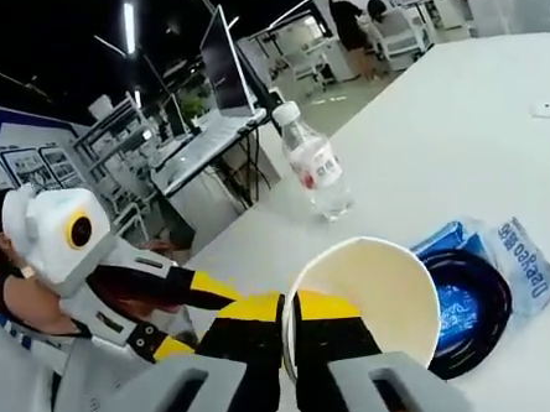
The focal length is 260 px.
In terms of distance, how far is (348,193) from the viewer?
36.1 cm

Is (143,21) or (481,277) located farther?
(143,21)

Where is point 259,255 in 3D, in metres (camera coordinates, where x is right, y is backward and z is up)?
(-0.024, -0.409, -0.079)

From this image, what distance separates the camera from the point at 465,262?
0.176m

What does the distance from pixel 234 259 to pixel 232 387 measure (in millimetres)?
395

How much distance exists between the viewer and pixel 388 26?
209.8 centimetres

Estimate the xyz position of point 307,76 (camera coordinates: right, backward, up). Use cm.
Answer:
(60.2, -434.7, 237.4)

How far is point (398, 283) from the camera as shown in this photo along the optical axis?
115 mm

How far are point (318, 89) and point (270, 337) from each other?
15.787ft

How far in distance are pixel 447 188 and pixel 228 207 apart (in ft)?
2.640

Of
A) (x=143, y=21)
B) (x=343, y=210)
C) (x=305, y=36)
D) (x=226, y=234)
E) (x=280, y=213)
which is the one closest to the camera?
(x=343, y=210)

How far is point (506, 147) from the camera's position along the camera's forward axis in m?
0.259

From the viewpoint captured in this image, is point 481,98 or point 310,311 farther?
point 481,98

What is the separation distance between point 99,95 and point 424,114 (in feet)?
17.247

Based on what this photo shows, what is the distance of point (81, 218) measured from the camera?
147 mm

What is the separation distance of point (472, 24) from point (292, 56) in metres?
3.784

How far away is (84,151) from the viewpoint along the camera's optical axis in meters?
3.979

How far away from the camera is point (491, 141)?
28.6cm

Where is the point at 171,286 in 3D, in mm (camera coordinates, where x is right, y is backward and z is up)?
(-82, -192, -66)

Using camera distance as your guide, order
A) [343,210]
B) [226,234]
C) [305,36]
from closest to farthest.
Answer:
[343,210]
[226,234]
[305,36]

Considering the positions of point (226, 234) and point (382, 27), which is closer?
point (226, 234)

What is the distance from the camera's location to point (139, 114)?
4236mm

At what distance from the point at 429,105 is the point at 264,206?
417 mm
